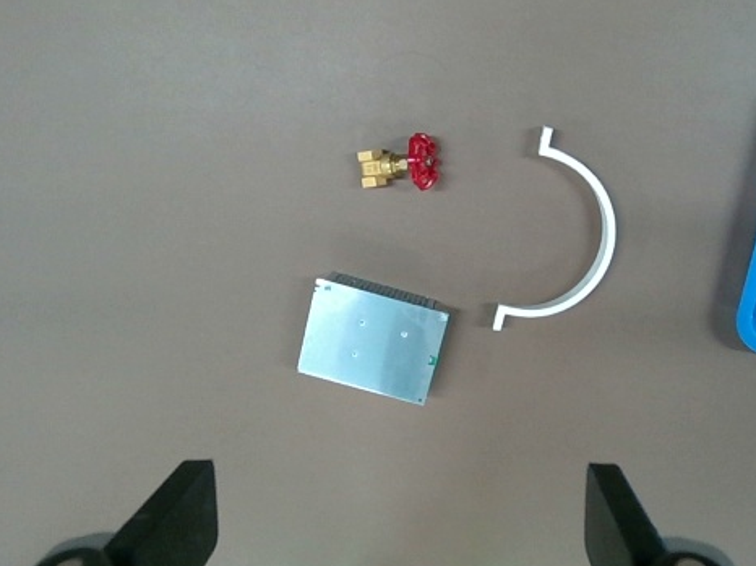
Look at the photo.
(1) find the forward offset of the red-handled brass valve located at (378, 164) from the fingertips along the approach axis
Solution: Approximately 43.0 centimeters.
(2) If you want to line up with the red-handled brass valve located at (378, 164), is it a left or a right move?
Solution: Left.
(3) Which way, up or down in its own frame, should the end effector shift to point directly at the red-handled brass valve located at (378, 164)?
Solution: Up.
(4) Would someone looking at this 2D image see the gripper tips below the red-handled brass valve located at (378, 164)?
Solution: Yes.
